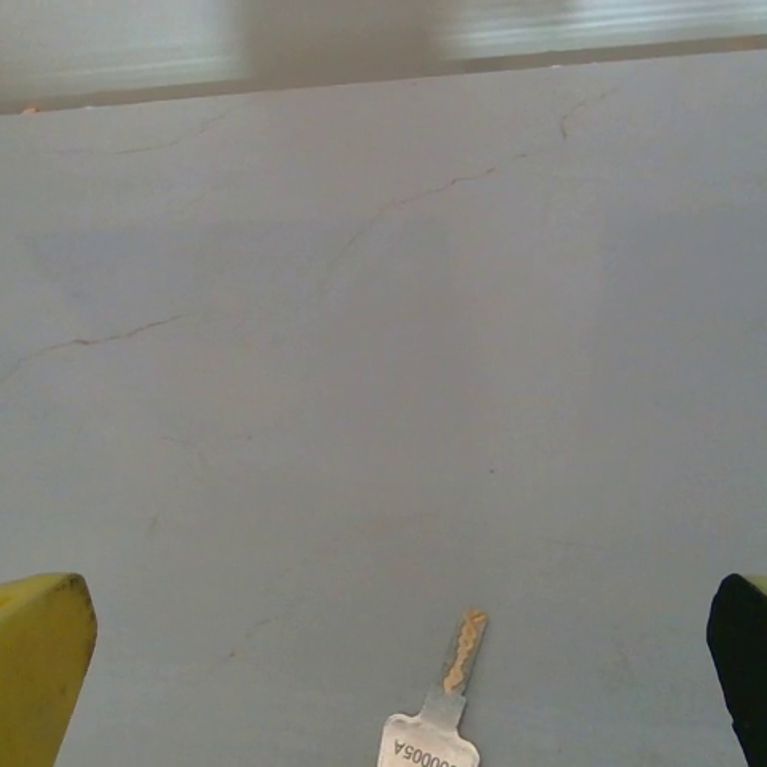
axial distance tip to the key near <424, 739> (cm) ... 2.8
gripper-frame in-plane fingertip move to the key near <424, 739> (cm; positive means right and up) ... 0.6, -7.4
